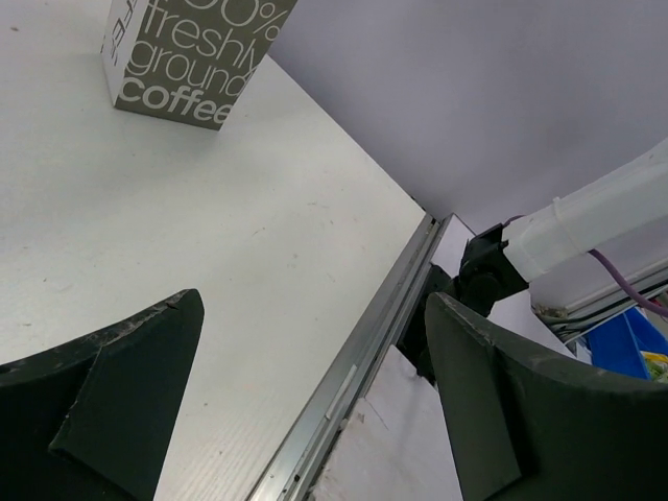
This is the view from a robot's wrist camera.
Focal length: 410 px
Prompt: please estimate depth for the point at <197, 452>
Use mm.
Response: 303 millimetres.

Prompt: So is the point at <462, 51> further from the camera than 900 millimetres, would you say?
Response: No.

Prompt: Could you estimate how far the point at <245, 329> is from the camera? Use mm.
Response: 386 millimetres.

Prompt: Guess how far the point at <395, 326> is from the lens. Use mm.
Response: 511 millimetres.

